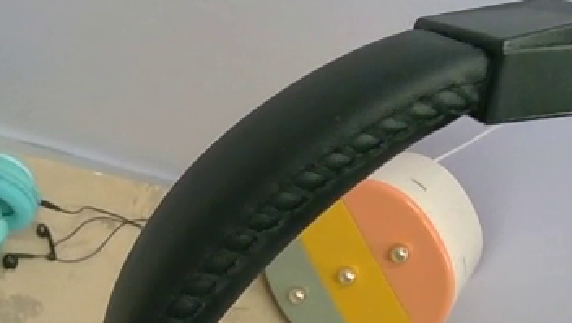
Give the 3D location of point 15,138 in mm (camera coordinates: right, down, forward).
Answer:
(-312, -27, 774)

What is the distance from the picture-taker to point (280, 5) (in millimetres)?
722

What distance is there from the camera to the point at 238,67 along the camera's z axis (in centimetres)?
78.6

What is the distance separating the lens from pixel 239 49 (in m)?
0.762

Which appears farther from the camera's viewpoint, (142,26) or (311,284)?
(311,284)

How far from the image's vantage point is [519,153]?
1.005 metres

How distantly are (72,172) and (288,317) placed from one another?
0.369 meters

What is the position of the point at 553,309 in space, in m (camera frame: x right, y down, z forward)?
(0.329, 0.187, 0.917)

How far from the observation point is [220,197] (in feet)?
0.303

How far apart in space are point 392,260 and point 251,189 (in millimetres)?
787

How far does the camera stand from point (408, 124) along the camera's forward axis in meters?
0.091

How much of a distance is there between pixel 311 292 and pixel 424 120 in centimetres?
84.3

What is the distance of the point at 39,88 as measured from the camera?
72.6cm

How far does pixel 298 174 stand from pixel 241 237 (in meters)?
0.011

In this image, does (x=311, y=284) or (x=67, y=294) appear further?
(x=311, y=284)

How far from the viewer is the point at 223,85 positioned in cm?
80.5

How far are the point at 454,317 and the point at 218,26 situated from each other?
0.539 m

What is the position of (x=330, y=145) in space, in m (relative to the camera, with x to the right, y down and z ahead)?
(0.005, -0.002, 0.089)

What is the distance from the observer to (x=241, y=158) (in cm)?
9.4
